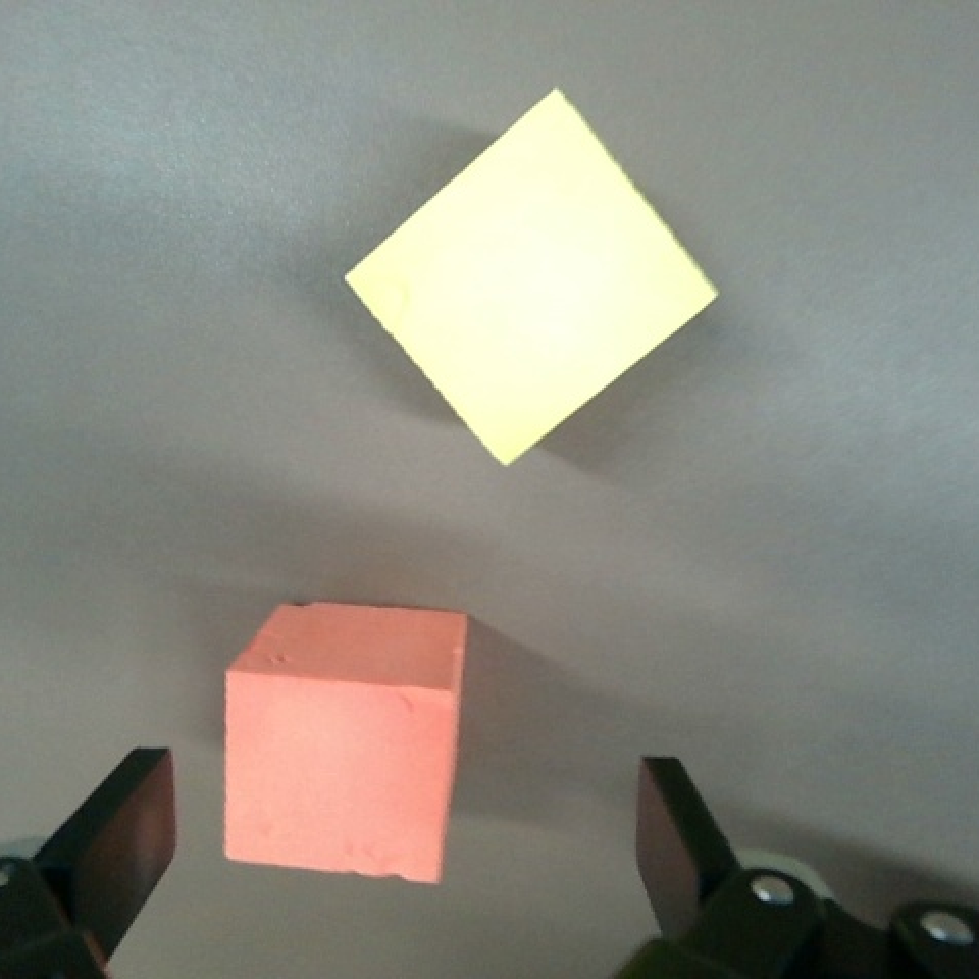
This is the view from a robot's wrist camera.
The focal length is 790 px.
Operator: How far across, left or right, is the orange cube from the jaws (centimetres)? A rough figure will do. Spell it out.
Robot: two centimetres left
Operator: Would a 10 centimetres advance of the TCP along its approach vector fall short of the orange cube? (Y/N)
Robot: N
